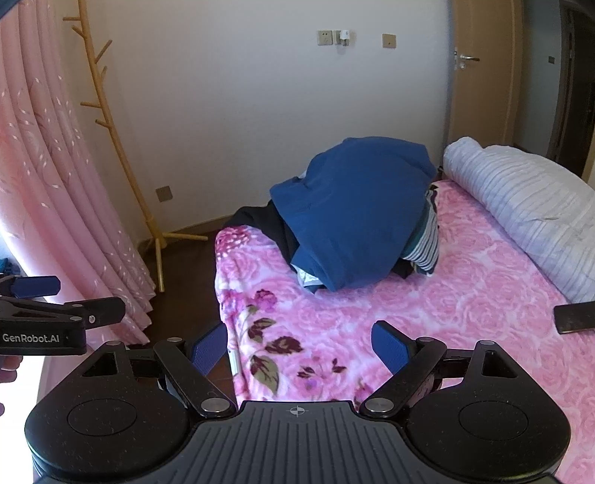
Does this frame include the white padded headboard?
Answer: No.
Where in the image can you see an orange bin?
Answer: No orange bin in view.
